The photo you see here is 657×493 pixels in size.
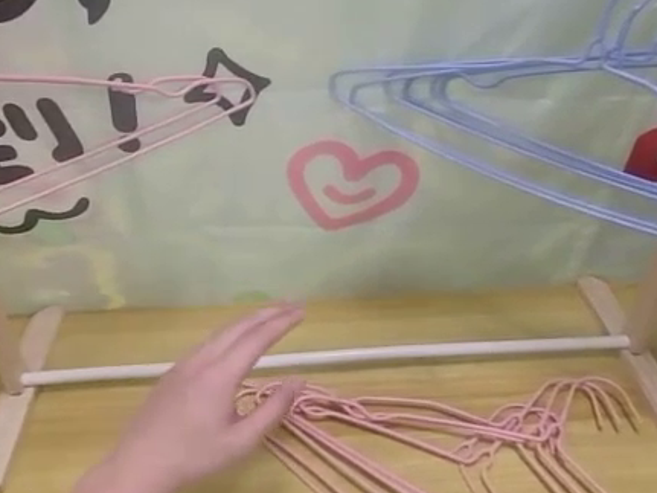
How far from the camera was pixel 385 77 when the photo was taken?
595 mm

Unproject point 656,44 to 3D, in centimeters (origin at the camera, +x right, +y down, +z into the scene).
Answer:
(22.3, -15.2, 46.8)

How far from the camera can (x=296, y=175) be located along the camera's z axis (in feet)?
2.195

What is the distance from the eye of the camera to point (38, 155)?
1.982ft

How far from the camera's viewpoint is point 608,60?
46.8cm

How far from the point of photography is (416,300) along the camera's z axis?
0.821m

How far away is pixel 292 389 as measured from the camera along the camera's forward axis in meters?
0.500

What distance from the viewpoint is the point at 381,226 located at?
0.726 m

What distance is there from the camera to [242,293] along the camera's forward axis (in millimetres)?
815

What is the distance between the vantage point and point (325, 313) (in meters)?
0.841

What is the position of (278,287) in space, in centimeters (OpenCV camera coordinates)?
(-5.4, 4.9, 79.8)

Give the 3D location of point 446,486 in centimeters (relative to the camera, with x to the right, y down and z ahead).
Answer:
(9.9, 21.8, 61.4)
